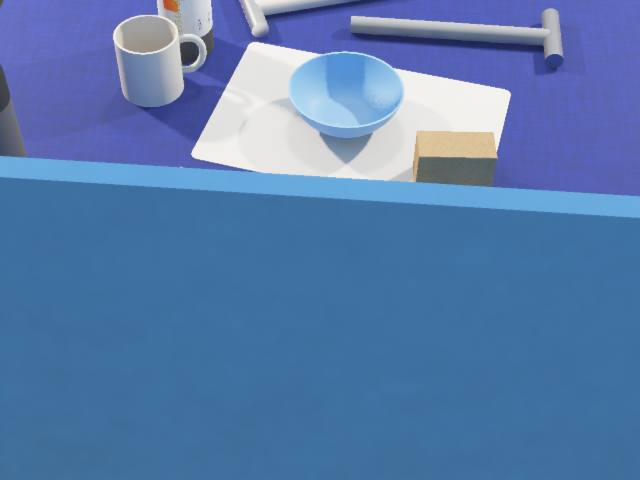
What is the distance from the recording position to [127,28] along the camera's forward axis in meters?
1.410

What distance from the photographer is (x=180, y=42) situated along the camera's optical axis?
4.602 feet

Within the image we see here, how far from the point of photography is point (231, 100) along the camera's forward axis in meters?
1.434

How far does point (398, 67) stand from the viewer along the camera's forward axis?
1.491 meters

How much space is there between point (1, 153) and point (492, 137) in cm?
60.8

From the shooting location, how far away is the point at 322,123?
1327 millimetres

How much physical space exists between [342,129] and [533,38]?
37.5 cm

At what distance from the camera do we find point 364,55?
1422 mm

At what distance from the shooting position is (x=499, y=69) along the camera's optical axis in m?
1.492

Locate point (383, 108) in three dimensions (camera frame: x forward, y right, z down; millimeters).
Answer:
(1407, 88, -182)

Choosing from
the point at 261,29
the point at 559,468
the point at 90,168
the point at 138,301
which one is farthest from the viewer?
the point at 261,29

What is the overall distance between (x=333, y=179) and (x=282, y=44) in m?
0.868

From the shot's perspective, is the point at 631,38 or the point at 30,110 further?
the point at 631,38

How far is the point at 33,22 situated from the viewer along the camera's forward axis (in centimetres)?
154.8

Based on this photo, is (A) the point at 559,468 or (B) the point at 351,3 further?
(B) the point at 351,3

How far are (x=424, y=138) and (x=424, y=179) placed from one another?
0.171ft

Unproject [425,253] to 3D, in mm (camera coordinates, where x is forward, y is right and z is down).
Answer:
(718, 74, 10)
